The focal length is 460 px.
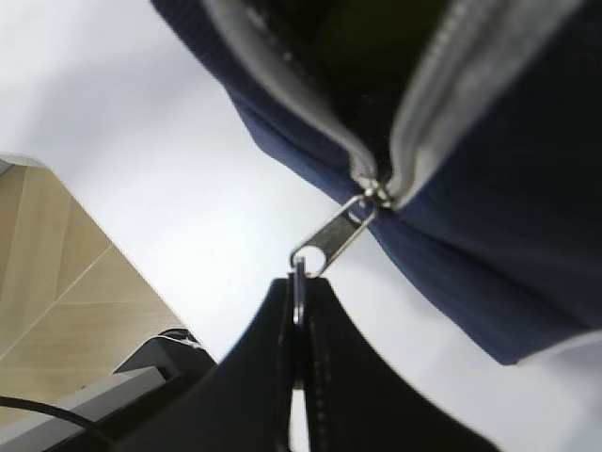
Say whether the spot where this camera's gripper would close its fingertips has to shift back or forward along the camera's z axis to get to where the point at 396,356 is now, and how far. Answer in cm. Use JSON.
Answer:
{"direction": "forward", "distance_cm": 7.6}

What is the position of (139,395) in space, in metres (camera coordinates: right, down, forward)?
(-0.265, 0.302, 0.756)

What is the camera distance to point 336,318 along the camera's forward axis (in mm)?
93

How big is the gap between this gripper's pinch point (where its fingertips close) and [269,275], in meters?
0.099

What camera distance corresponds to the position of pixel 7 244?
1172 millimetres

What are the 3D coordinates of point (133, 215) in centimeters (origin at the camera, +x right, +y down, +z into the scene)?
(-8.8, 0.3, 24.0)

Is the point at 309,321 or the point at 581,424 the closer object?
the point at 309,321

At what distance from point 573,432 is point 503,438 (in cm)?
2.5

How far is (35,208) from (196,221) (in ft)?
3.723

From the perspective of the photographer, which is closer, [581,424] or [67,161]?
[581,424]

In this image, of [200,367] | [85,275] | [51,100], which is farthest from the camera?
[85,275]

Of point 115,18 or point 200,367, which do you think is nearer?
point 115,18

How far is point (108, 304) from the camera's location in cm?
105.5

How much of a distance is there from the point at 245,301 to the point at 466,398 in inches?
4.03

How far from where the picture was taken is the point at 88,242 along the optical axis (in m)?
1.112

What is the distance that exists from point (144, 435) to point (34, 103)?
27.7 centimetres

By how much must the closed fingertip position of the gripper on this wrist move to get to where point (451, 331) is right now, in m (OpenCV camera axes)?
(0.064, 0.026, 0.074)

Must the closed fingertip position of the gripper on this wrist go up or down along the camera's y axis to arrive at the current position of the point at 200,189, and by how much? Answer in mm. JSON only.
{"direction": "up", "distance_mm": 35}

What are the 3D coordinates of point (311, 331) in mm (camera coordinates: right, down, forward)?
(2, 24, 90)

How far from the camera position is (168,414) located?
0.210 feet

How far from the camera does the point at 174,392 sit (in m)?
0.747

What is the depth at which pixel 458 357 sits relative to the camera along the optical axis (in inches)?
7.55

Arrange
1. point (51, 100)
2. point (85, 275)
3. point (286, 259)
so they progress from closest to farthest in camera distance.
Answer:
point (286, 259)
point (51, 100)
point (85, 275)

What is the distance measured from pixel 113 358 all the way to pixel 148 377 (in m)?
0.247

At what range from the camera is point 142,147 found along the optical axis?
9.93 inches

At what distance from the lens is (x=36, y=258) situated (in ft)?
3.731

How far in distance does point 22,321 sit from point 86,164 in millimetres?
1043
